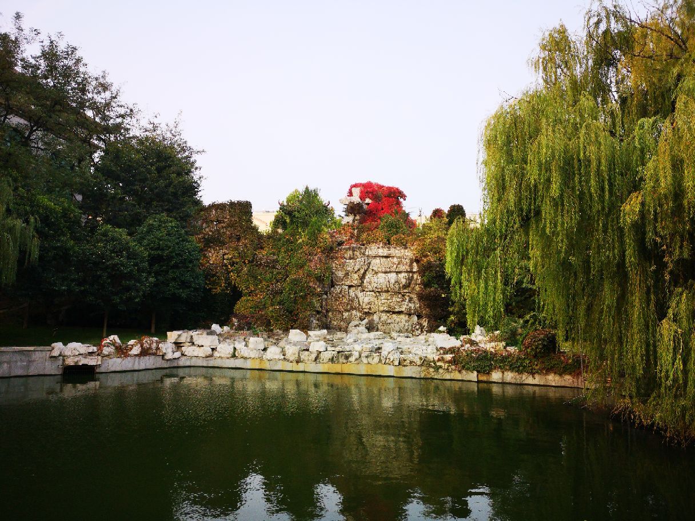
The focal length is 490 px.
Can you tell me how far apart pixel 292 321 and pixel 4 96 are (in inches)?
498

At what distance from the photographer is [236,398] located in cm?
1141

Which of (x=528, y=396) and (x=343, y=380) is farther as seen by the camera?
(x=343, y=380)

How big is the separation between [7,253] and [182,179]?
34.2ft

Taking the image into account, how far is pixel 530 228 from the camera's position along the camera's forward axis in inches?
300

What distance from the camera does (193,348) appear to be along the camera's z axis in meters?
16.4

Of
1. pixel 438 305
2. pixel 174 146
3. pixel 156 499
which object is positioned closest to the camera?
pixel 156 499

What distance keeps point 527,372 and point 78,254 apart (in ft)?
46.8

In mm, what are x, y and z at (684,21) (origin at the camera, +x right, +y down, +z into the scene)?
(5129, -3641, 7523)

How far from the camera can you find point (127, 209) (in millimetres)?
20734

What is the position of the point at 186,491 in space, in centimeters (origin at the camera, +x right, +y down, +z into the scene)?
(-192, 276, 589)

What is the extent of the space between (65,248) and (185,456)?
11.2m

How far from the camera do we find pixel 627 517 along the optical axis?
5336mm

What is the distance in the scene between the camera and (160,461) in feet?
22.8

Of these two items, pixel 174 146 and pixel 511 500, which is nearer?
pixel 511 500

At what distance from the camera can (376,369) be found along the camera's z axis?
47.4ft

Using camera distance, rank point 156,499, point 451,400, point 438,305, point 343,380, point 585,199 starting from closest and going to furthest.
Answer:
point 156,499
point 585,199
point 451,400
point 343,380
point 438,305

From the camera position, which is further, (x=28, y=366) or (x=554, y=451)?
(x=28, y=366)

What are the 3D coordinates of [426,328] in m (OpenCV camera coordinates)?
(3.16, 2.75, 19.89)

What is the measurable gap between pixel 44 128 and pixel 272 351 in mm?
12928

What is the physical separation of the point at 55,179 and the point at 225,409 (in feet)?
41.2

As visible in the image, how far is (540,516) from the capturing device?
539 centimetres

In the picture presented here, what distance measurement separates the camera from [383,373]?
566 inches
